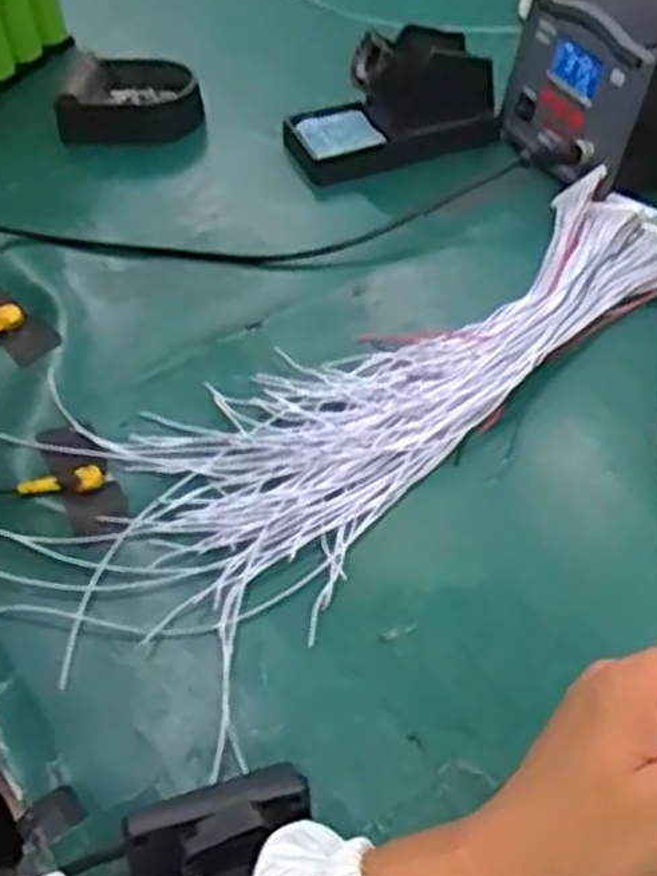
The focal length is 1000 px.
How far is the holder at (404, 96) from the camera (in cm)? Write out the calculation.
Edge pixels: (282, 126), (493, 72)
Actual span ≈ 16.1 cm
Span in pixels = √((493 − 282)² + (126 − 72)²) = 218 px
Depth = focal length × actual span / span in pixels = 1000 × 16.1 / 218 = 73.9 cm
